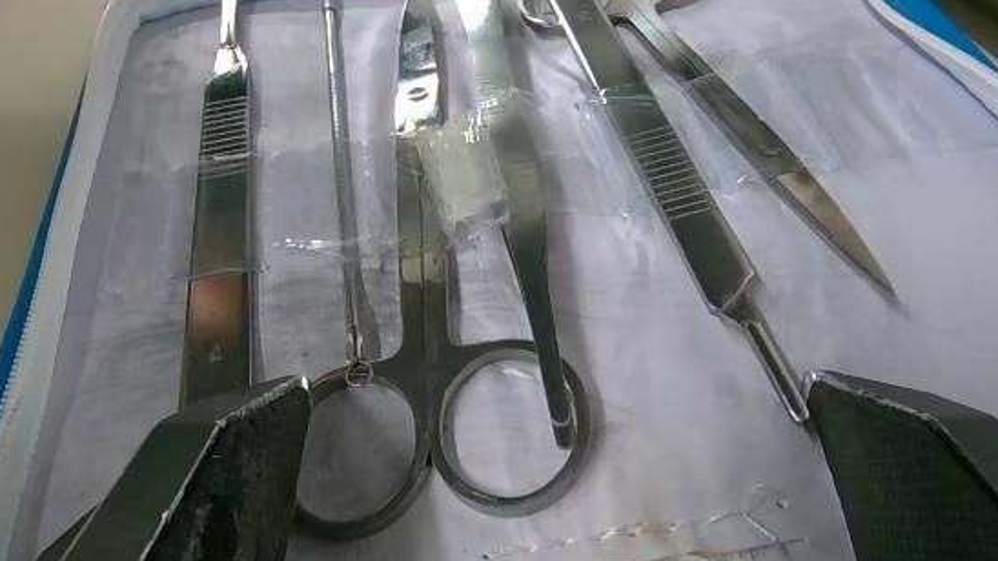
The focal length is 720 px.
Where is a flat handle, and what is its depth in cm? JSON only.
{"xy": [217, 199], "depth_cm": 12.3}
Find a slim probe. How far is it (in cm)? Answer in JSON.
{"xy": [341, 179], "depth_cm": 12.5}
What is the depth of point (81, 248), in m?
0.119
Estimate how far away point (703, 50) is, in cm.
14.2
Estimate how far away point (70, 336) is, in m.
0.107
